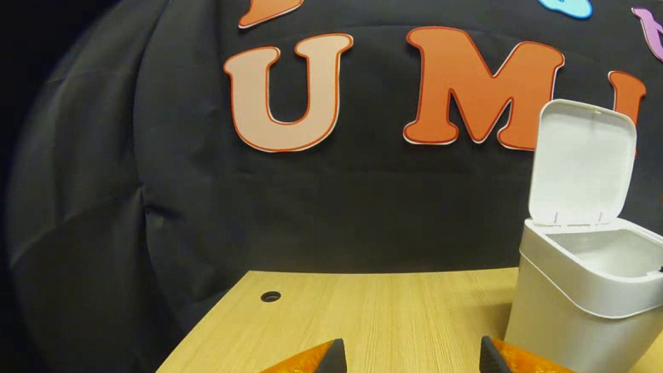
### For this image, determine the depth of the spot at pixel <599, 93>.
38.3 cm

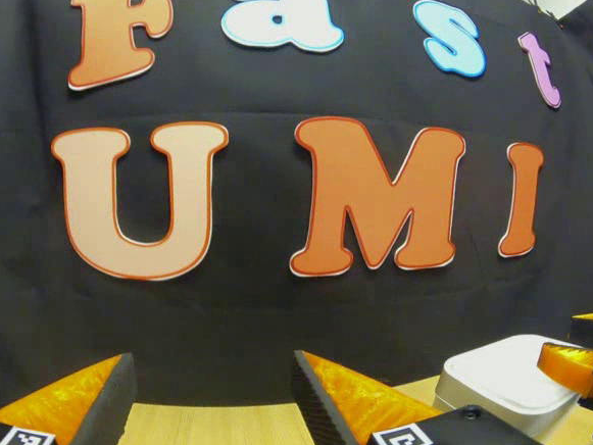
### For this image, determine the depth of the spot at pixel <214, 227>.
50.4 cm

